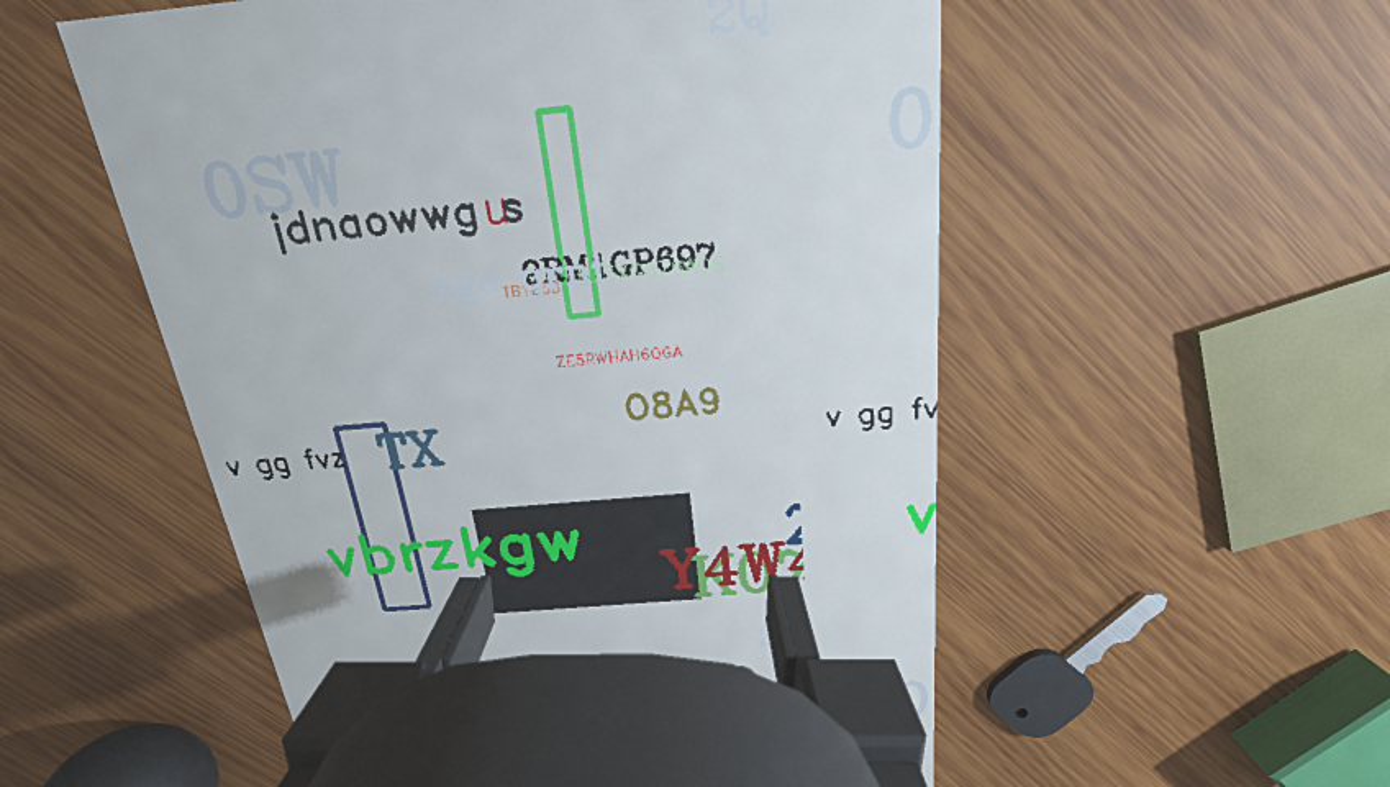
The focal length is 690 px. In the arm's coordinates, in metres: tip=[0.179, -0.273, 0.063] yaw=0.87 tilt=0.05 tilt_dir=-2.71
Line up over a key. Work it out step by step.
Key: pixel (1062, 677)
Spot straight below the gripper: (655, 465)
Gap right in the image ≈ 0.126 m
Gap up in the image ≈ -0.067 m
Image right, in the arm's axes = (cos(yaw), sin(yaw)) = (cos(0.87), sin(0.87)) = (0.645, 0.764)
Image up, in the arm's axes = (-sin(yaw), cos(yaw)) = (-0.764, 0.645)
Move = gap right × image right + gap up × image up = 0.126 × (0.645, 0.764) + (-0.067) × (-0.764, 0.645) = (0.132, 0.053) m
Goal = tip + move = (0.179, -0.273) + (0.132, 0.053) = (0.311, -0.220) m
Distance to move = √(0.132² + 0.053²) = 0.142 m
Lined up before the move (within 0.02 m)? 0.142 ≥ 0.02, so no
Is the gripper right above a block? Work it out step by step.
Block: pixel (1326, 728)
Spot straight below the gripper: (655, 465)
Gap right in the image ≈ 0.197 m
Gap up in the image ≈ -0.073 m
Image right, in the arm's axes = (cos(yaw), sin(yaw)) = (cos(0.87), sin(0.87)) = (0.645, 0.764)
Image up, in the arm's axes = (-sin(yaw), cos(yaw)) = (-0.764, 0.645)
Move = gap right × image right + gap up × image up = 0.197 × (0.645, 0.764) + (-0.073) × (-0.764, 0.645) = (0.183, 0.103) m
Goal = tip + move = (0.179, -0.273) + (0.183, 0.103) = (0.362, -0.170) m
Distance to move = √(0.183² + 0.103²) = 0.210 m
Lined up (within 0.02 m)? 0.210 ≥ 0.02, so no
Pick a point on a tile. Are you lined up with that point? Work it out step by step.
Tile: pixel (1299, 410)
Spot straight below the gripper: (655, 465)
Gap right in the image ≈ 0.173 m
Gap up in the image ≈ 0.021 m
Image right, in the arm's axes = (cos(yaw), sin(yaw)) = (cos(0.87), sin(0.87)) = (0.645, 0.764)
Image up, in the arm's axes = (-sin(yaw), cos(yaw)) = (-0.764, 0.645)
Move = gap right × image right + gap up × image up = 0.173 × (0.645, 0.764) + 0.021 × (-0.764, 0.645) = (0.096, 0.146) m
Goal = tip + move = (0.179, -0.273) + (0.096, 0.146) = (0.275, -0.127) m
Distance to move = √(0.096² + 0.146²) = 0.175 m
Lined up (within 0.02 m)? 0.175 ≥ 0.02, so no
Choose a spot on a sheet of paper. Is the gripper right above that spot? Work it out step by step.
Sheet of paper: pixel (548, 313)
Spot straight below the gripper: (655, 465)
Gap right in the image ≈ -0.028 m
Gap up in the image ≈ 0.043 m
Image right, in the arm's axes = (cos(yaw), sin(yaw)) = (cos(0.87), sin(0.87)) = (0.645, 0.764)
Image up, in the arm's axes = (-sin(yaw), cos(yaw)) = (-0.764, 0.645)
Move = gap right × image right + gap up × image up = -0.028 × (0.645, 0.764) + 0.043 × (-0.764, 0.645) = (-0.051, 0.006) m
Goal = tip + move = (0.179, -0.273) + (-0.051, 0.006) = (0.128, -0.267) m
Distance to move = √((-0.051)² + 0.006²) = 0.051 m
Lined up (within 0.02 m)? 0.051 ≥ 0.02, so no
